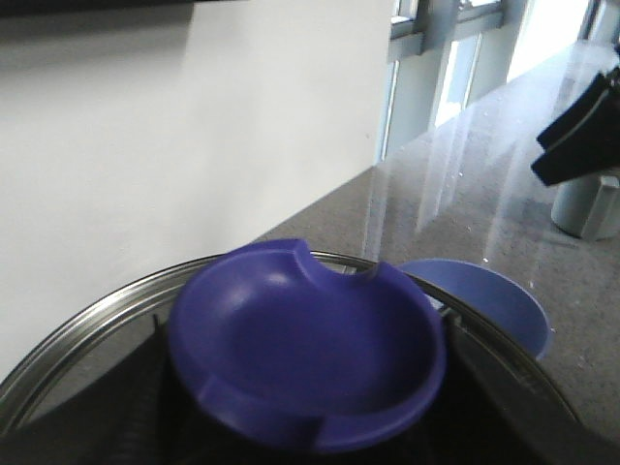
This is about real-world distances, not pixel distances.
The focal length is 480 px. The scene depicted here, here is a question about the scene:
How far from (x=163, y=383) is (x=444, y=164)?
0.795 meters

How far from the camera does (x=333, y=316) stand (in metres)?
0.105

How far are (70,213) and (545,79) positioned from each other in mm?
1324

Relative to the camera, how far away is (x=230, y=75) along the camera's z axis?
1.562 feet

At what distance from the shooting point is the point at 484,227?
0.660 meters

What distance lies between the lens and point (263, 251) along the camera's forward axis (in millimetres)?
112

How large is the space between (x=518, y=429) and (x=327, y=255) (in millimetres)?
140

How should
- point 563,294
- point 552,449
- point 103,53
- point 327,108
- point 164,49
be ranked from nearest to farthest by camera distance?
point 552,449
point 103,53
point 164,49
point 563,294
point 327,108

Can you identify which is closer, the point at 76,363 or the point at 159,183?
the point at 76,363

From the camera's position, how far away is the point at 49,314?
1.307ft

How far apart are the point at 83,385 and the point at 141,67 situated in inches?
11.51

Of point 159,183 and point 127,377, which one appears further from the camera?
point 159,183

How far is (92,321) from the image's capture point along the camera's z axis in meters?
0.167

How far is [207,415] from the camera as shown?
0.265 ft

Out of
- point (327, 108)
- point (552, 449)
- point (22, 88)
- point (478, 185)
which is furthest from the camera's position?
point (478, 185)

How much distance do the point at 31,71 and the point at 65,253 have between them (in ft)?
0.475

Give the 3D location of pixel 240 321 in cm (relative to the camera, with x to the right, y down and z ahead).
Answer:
(-1.5, 2.3, 10.3)

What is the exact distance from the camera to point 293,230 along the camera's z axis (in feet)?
2.053

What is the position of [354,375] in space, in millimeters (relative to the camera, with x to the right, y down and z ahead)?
(9, 32, 94)

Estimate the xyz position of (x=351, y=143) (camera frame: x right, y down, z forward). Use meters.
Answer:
(0.062, -0.106, 0.727)

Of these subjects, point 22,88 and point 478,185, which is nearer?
point 22,88

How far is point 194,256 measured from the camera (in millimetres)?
521

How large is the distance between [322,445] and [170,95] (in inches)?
15.77
